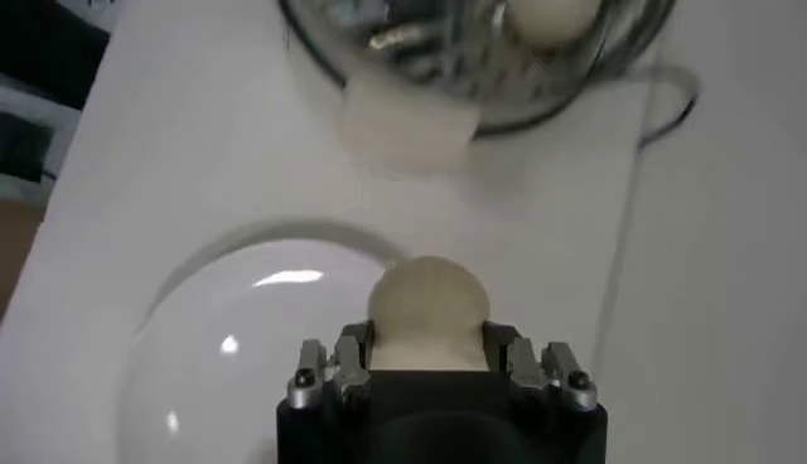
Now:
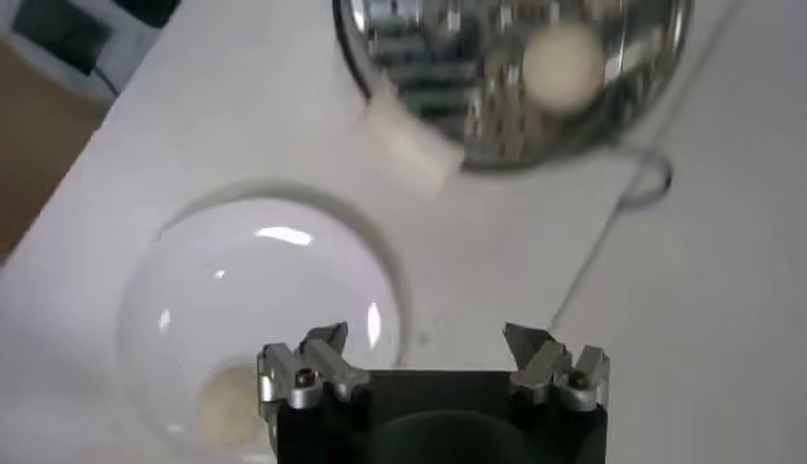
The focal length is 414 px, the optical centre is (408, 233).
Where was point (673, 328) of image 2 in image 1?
[744, 255]
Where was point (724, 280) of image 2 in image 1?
[779, 187]
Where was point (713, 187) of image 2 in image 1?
[733, 91]
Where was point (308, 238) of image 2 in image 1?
[317, 274]
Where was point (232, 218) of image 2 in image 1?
[223, 275]
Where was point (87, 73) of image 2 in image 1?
[37, 180]
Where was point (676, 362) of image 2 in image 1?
[760, 291]
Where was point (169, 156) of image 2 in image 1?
[133, 226]
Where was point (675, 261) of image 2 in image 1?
[721, 182]
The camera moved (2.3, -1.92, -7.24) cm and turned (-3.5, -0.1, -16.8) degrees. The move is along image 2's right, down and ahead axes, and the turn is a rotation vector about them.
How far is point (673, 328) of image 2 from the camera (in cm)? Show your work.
In image 1: (744, 255)
Lens distortion: small
Corrected for the turn = (744, 255) rotated by (3.5, 0.1, 16.8) degrees = (725, 326)
Disparity in x = 725 - 673 = 52 px
Pixels from centre = 725 - 408 = 317 px
Depth = (focal length * move right - pixels from centre * move ahead) / disparity = (414 * 2.3 - 317 * (-7.24)) / 52 = (952.2 - (-2295.08)) / 52 = 3247.28 / 52 = 62.4 cm
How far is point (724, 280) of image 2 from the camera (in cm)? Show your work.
In image 1: (779, 187)
Lens distortion: small
Corrected for the turn = (779, 187) rotated by (3.5, 0.1, 16.8) degrees = (782, 272)
Disparity in x = 782 - 724 = 58 px
Pixels from centre = 782 - 408 = 374 px
Depth = (focal length * move right - pixels from centre * move ahead) / disparity = (414 * 2.3 - 374 * (-7.24)) / 58 = (952.2 - (-2707.76)) / 58 = 3659.96 / 58 = 63.1 cm
